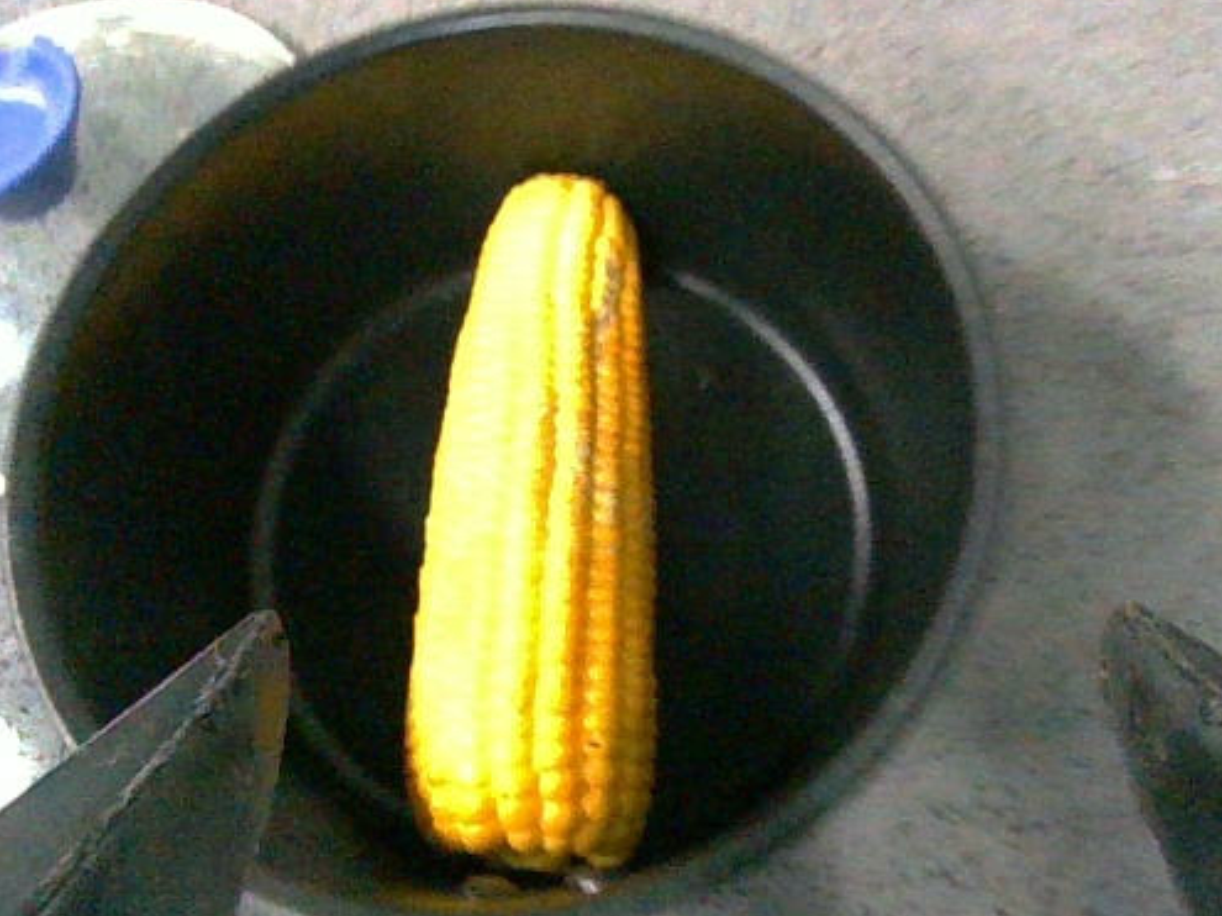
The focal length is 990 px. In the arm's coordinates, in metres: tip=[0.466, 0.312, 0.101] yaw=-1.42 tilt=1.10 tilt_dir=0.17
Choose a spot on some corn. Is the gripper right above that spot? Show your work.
Corn: pixel (529, 699)
Where the gripper would land: (664, 844)
Error right in the image ≈ -0.026 m
Error up in the image ≈ 0.018 m
Image right, in the arm's axes = (cos(yaw), sin(yaw)) = (cos(-1.42), sin(-1.42)) = (0.150, -0.989)
Image up, in the arm's axes = (-sin(yaw), cos(yaw)) = (0.989, 0.150)
Move = error right × image right + error up × image up = -0.026 × (0.150, -0.989) + 0.018 × (0.989, 0.150) = (0.014, 0.028) m
New position = tip + move = (0.466, 0.312) + (0.014, 0.028) = (0.480, 0.340) m
Length of the move = √(0.014² + 0.028²) = 0.031 m
Lined up (within 0.02 m)? 0.031 ≥ 0.02, so no
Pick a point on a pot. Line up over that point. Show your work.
Pot: pixel (233, 391)
Where the gripper would land: (664, 844)
Error right in the image ≈ -0.102 m
Error up in the image ≈ 0.095 m
Image right, in the arm's axes = (cos(yaw), sin(yaw)) = (cos(-1.42), sin(-1.42)) = (0.150, -0.989)
Image up, in the arm's axes = (-sin(yaw), cos(yaw)) = (0.989, 0.150)
Move = error right × image right + error up × image up = -0.102 × (0.150, -0.989) + 0.095 × (0.989, 0.150) = (0.079, 0.115) m
New position = tip + move = (0.466, 0.312) + (0.079, 0.115) = (0.545, 0.427) m
Length of the move = √(0.079² + 0.115²) = 0.140 m
Already lined up (within 0.02 m)? 0.140 ≥ 0.02, so no
